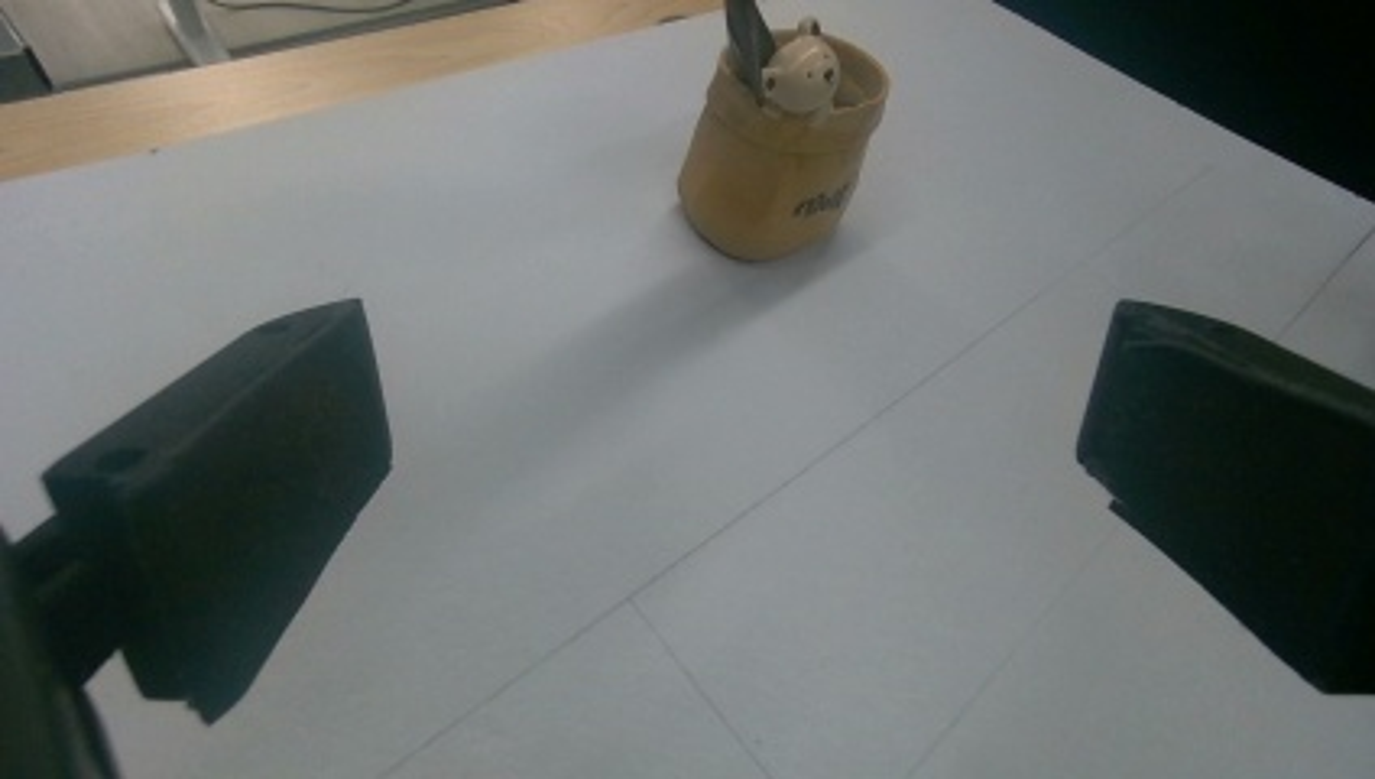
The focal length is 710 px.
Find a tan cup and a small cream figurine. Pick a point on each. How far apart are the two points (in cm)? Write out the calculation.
Tan cup: pixel (770, 167), depth ≈ 29.4 cm
Small cream figurine: pixel (805, 66), depth ≈ 25.6 cm
Offset in the image plane ≈ 2.7 cm
Depth offset = 29.4 - 25.6 = 3.8 cm
Distance = sqrt(offset in the image plane^2 + depth offset^2) = sqrt(2.7^2 + 3.8^2) = 4.7 cm
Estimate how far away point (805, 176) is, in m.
0.298
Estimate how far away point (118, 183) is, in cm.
30.3
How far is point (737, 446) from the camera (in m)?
0.270
